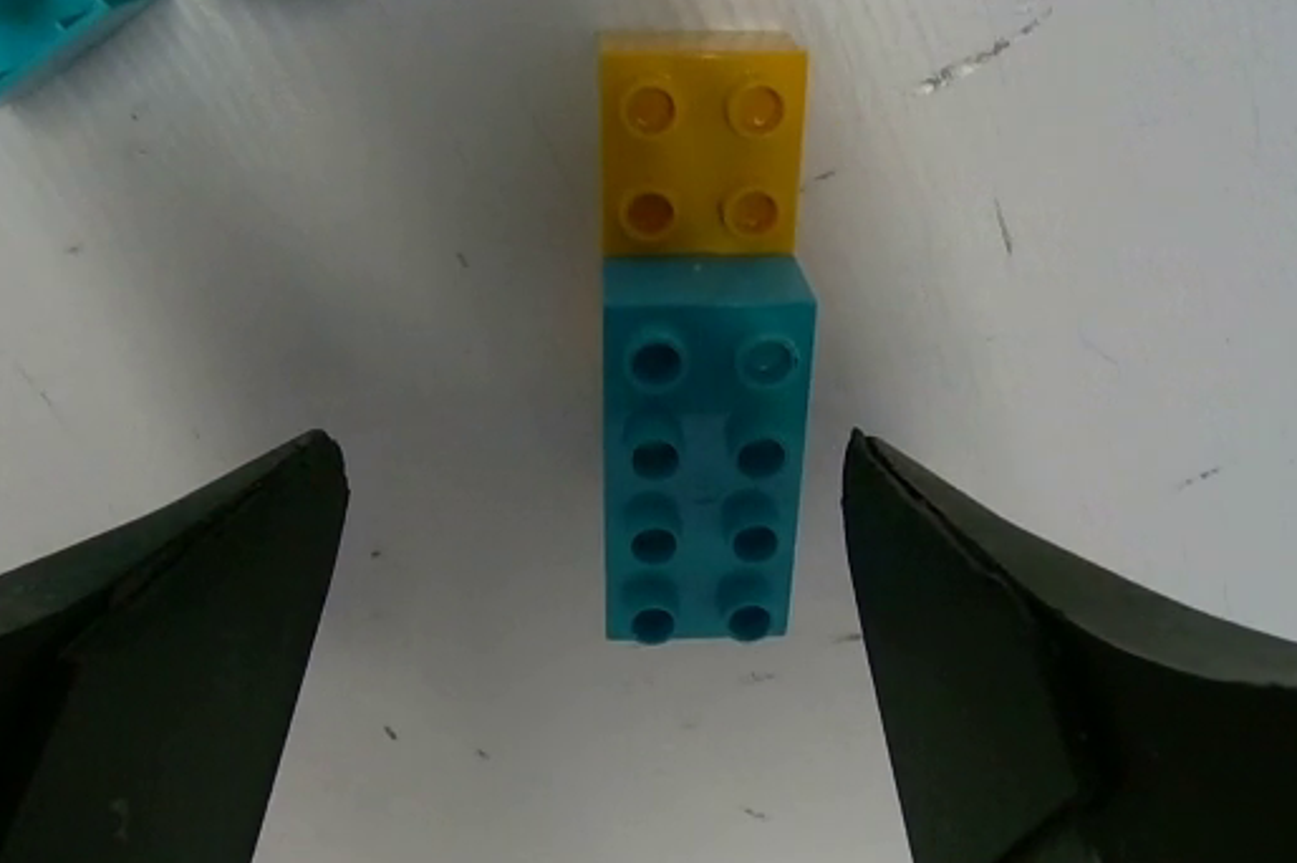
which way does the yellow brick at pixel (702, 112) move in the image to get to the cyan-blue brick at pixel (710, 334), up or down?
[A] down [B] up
A

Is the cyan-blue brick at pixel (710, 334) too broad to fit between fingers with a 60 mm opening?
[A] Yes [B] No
B

